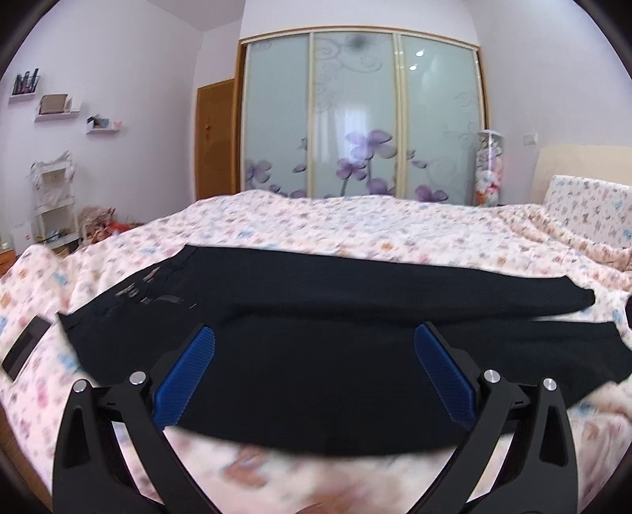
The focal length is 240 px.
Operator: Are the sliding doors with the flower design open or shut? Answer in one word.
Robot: Shut
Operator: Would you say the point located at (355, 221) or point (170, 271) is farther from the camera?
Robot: point located at (355, 221)
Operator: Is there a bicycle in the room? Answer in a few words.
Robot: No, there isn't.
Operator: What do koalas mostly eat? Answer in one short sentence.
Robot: Koalas mostly eat eucalyptus leaves.
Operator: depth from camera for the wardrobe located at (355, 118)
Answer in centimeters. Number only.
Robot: 191.9
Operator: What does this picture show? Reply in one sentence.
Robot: A gripper with blue pads reaches toward a black garment spread out on a bed with a floral cover, with a flower-decorated wardrobe and small wall shelves behind it.
